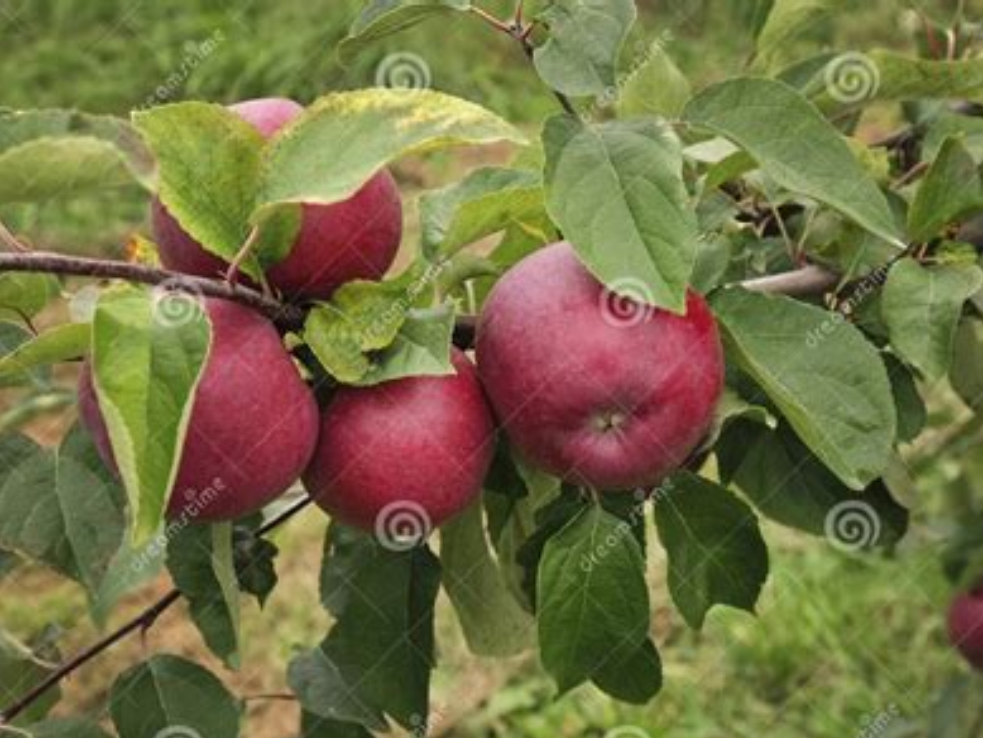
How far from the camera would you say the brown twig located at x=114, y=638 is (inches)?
41 in.
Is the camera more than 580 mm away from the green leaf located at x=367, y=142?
Yes.
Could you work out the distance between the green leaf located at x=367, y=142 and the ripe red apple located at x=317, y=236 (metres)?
0.06 m.
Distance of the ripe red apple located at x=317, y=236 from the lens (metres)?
0.87 m.
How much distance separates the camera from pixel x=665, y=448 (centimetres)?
89 cm.
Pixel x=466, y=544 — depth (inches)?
40 in.
